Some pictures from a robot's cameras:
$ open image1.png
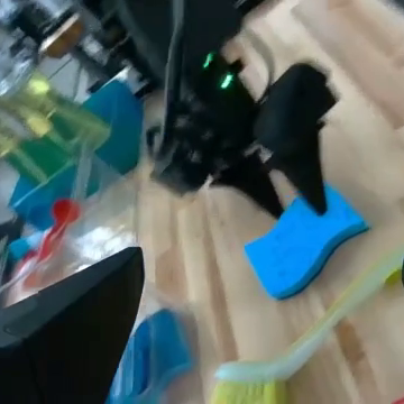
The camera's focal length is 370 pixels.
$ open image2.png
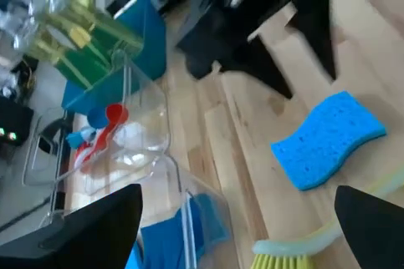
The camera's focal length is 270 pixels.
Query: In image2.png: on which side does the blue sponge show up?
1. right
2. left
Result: 1
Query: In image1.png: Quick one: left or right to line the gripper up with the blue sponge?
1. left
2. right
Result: 2
